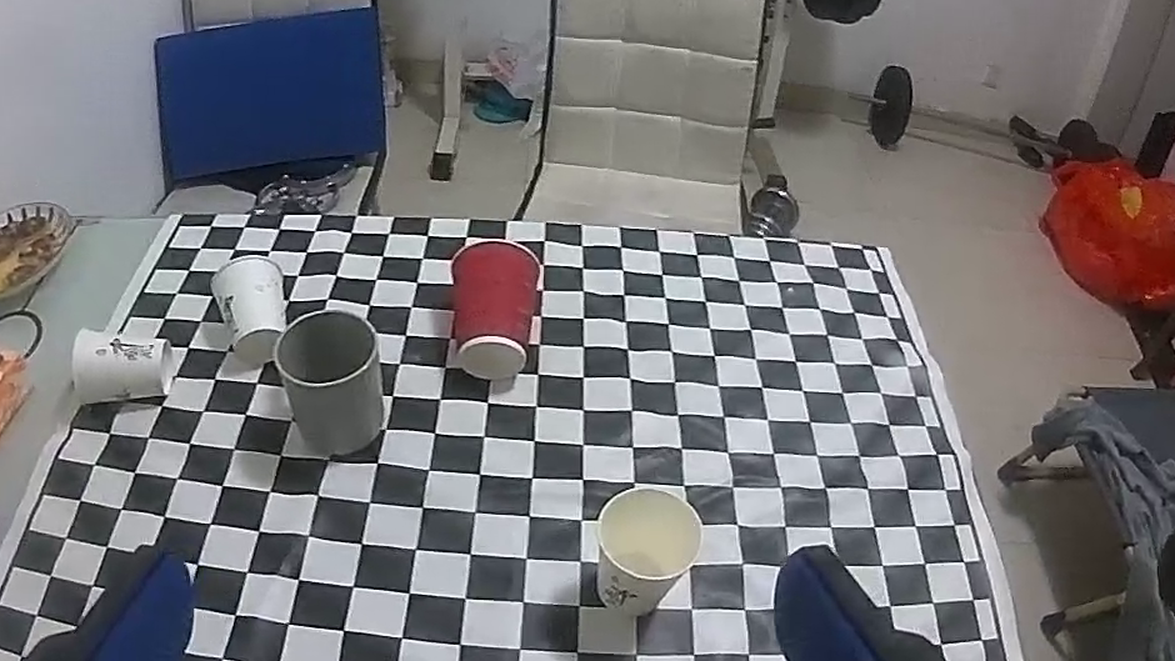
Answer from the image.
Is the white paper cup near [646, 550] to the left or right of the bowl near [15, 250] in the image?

Right.

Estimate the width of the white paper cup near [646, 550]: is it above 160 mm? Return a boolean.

False

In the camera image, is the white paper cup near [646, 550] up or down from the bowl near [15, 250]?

Down.

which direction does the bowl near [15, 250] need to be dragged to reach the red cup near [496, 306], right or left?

Right.

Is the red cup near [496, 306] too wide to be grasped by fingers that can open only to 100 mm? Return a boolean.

False

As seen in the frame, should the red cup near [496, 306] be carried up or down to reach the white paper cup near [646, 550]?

Down.

